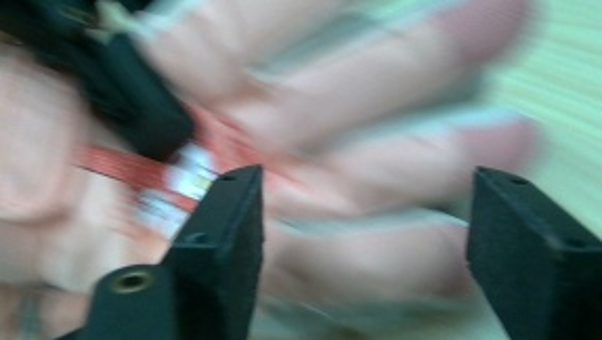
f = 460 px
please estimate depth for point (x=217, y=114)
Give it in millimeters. I'd say 142 mm.
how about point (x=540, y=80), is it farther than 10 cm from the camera Yes
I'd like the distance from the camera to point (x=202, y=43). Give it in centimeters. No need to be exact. About 13 cm.
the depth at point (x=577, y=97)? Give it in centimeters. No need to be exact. Point (x=577, y=97) sits about 20 cm away.
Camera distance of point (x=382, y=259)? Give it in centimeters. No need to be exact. 13 cm from the camera.
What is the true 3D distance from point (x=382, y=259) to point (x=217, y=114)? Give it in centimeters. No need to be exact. The distance is about 7 cm.
